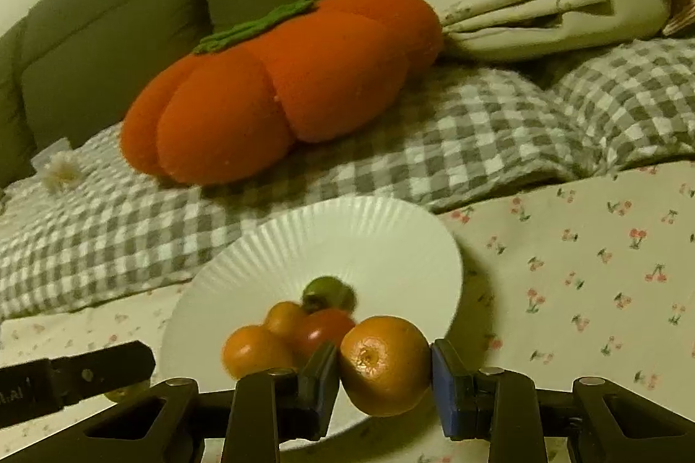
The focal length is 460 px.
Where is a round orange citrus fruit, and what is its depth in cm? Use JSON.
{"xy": [385, 361], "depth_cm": 12.9}
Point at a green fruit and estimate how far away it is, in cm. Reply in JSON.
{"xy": [323, 294], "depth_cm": 30.4}
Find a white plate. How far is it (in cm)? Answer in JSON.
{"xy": [389, 249], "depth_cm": 32.4}
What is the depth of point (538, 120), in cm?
38.3
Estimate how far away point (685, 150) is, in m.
0.32
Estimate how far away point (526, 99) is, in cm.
41.9
